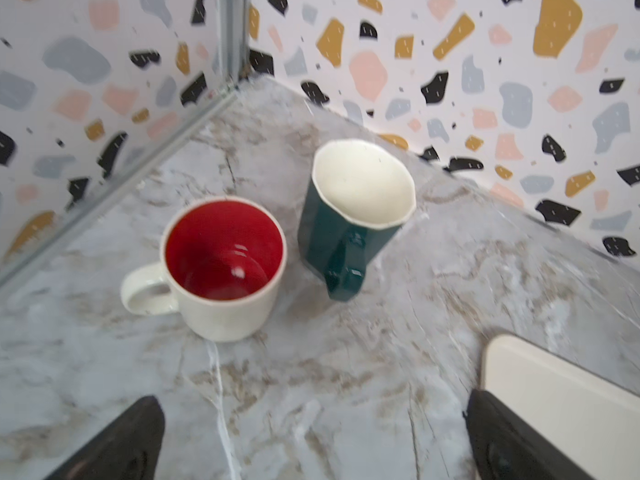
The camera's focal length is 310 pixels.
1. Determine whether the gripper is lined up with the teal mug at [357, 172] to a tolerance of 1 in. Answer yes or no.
No
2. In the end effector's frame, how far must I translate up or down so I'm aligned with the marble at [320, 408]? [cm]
Move the gripper 14 cm down.
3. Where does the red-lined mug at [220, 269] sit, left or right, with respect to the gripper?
From what I can see, left.
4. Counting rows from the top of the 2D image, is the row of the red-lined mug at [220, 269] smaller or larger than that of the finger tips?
The row number is smaller for the red-lined mug at [220, 269].
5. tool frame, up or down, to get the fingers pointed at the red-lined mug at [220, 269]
It's down.
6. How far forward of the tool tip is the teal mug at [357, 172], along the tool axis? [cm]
Something like 20 cm.
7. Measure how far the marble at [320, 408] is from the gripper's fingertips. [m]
0.17 m in a straight line.
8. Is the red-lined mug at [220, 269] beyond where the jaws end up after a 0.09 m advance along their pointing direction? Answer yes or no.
Yes
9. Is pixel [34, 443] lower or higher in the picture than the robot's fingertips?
In the picture, pixel [34, 443] appears lower than the robot's fingertips.
